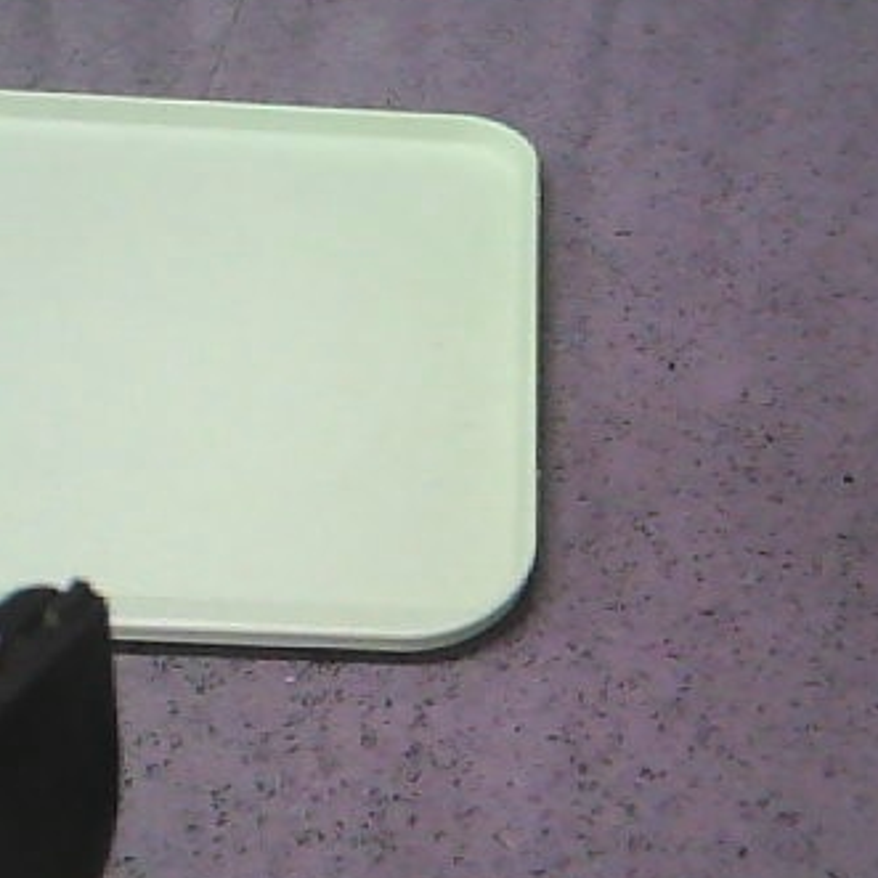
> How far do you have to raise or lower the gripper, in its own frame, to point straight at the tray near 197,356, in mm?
Shift 91 mm down.
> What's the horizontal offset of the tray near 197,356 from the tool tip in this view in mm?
It's 103 mm left.
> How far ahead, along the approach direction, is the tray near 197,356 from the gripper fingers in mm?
Close to 293 mm.
